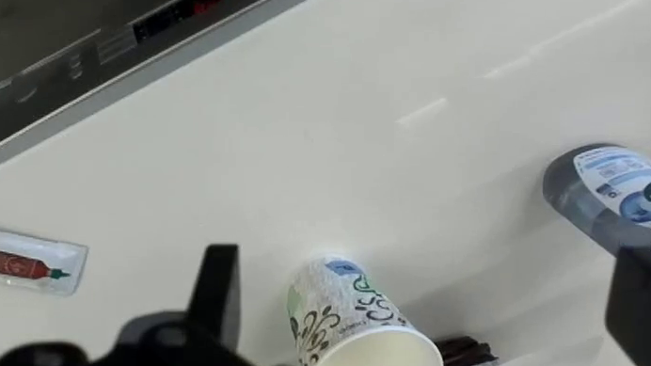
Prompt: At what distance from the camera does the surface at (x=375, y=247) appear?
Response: 48.3 cm.

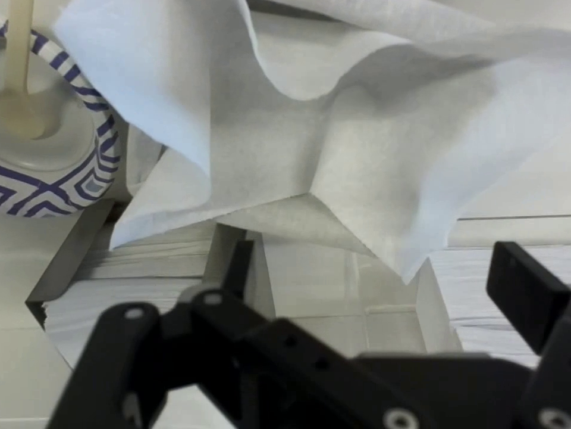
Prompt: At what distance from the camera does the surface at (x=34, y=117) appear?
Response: 31.1 cm.

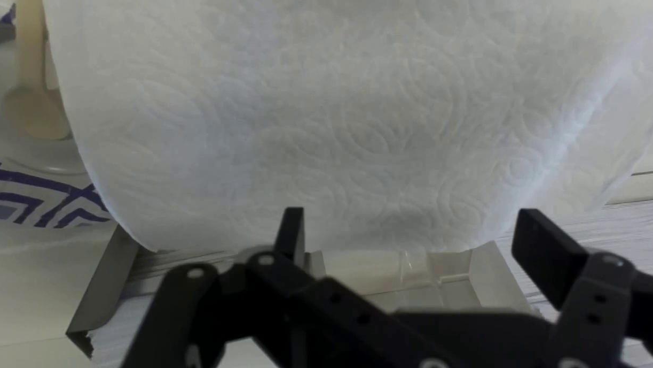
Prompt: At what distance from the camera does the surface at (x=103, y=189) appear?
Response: 18.3 cm.

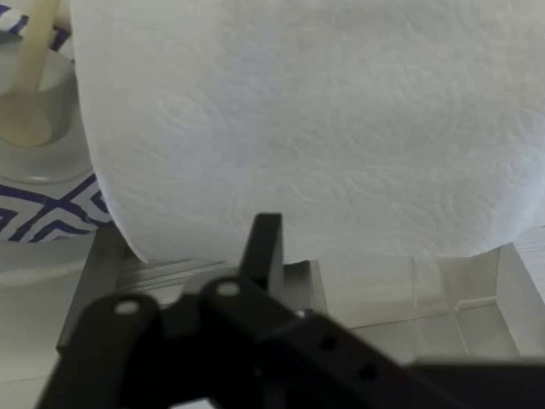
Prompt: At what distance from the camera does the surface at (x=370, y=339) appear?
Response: 47.7 cm.

